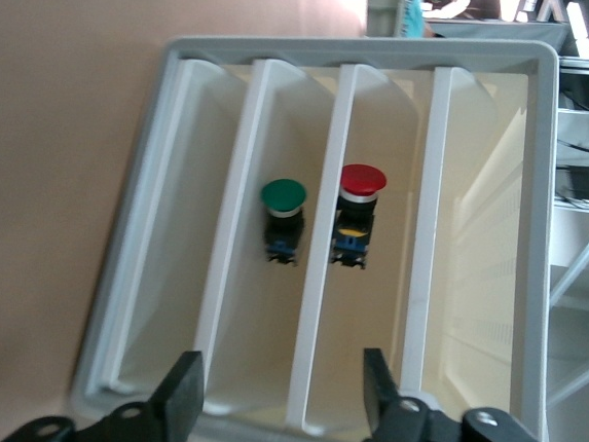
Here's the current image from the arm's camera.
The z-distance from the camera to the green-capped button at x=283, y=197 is 0.335 m.
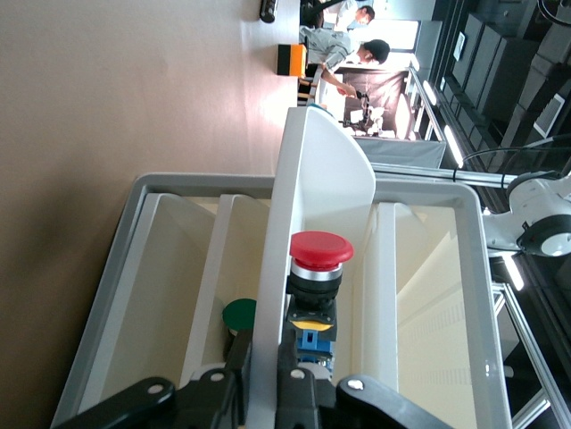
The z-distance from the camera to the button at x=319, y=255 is 0.193 m.
